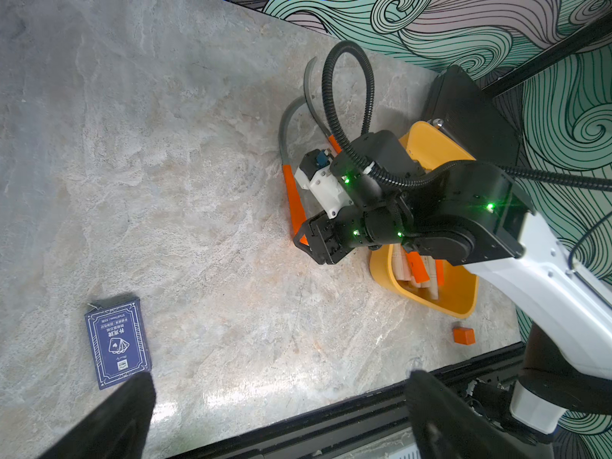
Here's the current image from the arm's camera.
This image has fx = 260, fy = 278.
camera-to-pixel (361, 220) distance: 32.8 centimeters
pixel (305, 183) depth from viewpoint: 38.2 centimeters
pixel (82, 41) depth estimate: 35.2 centimeters
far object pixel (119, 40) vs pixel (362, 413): pixel (362, 413)
